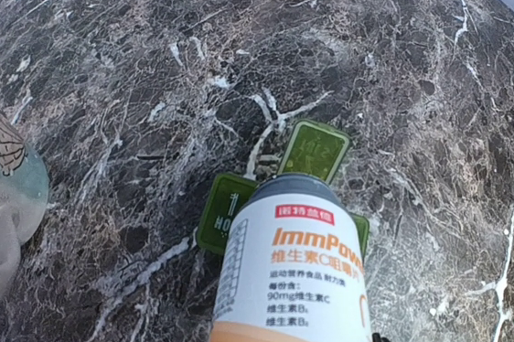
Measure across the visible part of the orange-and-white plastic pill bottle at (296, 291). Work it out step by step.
True size ≈ 4.5 cm
Endpoints: (218, 291), (365, 291)
Size in the image = 365 − 218 = 147 px
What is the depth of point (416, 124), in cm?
22.3
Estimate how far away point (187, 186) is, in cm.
17.8
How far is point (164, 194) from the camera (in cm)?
17.4
